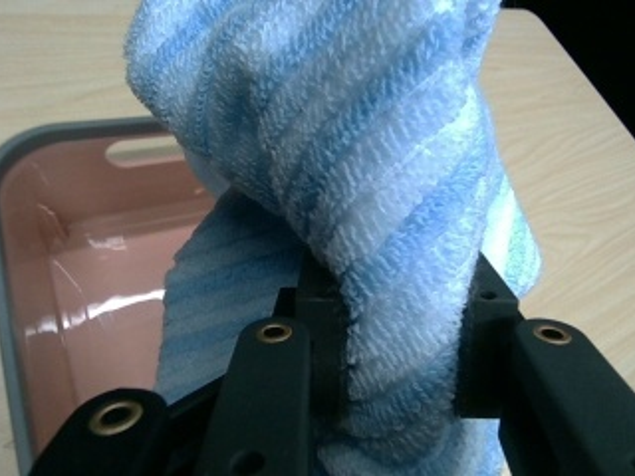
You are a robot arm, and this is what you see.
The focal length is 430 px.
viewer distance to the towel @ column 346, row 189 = 7.6 centimetres
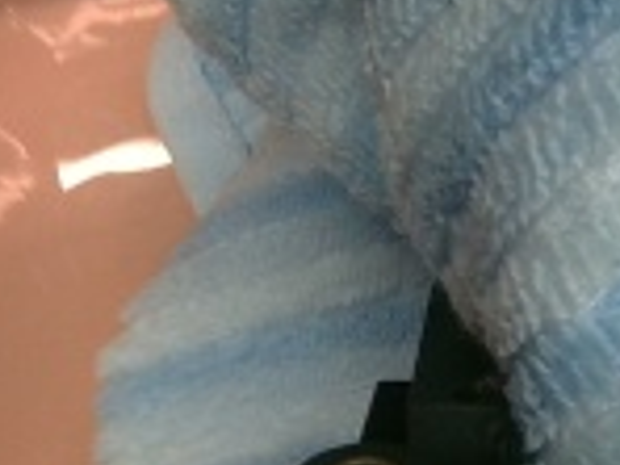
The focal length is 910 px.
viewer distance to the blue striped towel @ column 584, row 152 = 7.1 centimetres
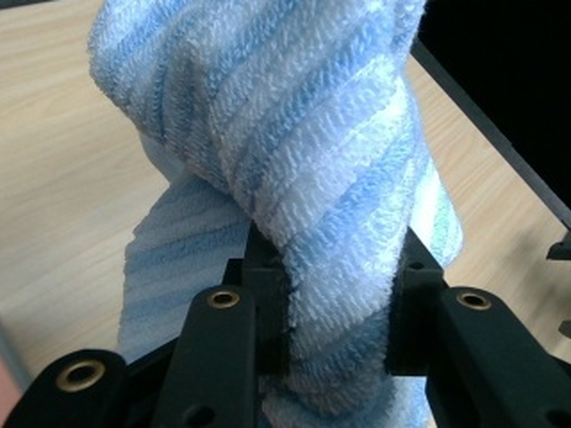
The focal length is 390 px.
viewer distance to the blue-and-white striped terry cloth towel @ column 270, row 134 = 7.7 centimetres
